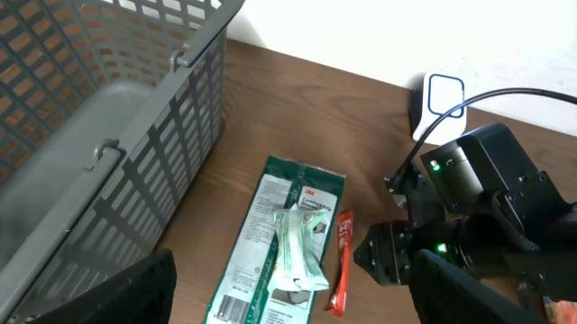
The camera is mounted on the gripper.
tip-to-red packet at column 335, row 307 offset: Right 6.4 centimeters, then down 29.4 centimeters, then forward 20.9 centimeters.
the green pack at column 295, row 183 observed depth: 49.8 centimeters.
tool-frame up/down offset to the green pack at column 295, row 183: Down 17.9 centimeters.
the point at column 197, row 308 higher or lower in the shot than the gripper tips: Lower.
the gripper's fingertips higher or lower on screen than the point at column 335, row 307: Higher.
